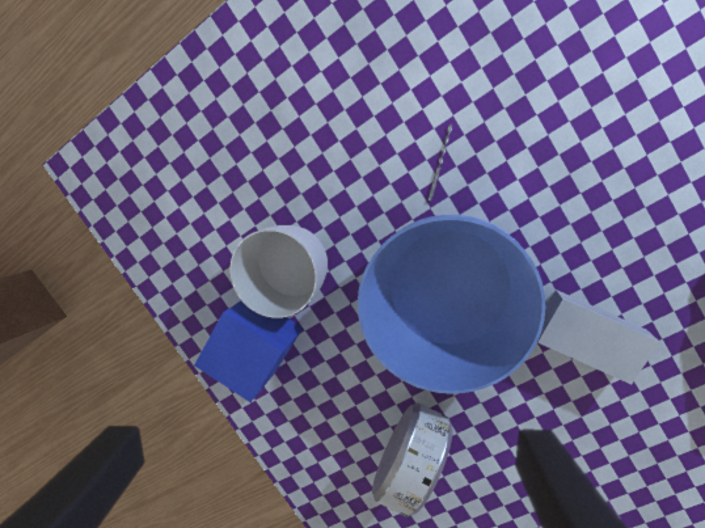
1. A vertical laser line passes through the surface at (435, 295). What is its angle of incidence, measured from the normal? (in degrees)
about 0 deg
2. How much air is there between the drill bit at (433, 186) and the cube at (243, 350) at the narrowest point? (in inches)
about 6 inches
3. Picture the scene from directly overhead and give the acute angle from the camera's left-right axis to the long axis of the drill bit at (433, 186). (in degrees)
about 77 deg
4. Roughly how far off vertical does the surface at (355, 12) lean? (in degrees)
about 90 deg
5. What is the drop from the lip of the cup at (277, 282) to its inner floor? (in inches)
about 2 inches
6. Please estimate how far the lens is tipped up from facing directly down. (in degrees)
about 17 deg
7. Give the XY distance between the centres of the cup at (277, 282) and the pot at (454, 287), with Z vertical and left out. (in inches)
about 5 inches
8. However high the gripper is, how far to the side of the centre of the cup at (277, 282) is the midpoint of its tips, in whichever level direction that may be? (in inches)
about 4 inches
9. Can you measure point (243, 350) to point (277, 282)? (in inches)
about 3 inches
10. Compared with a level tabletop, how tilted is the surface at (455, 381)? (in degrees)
about 86 deg
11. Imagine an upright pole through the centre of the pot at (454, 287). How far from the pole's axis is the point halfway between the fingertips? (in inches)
about 2 inches
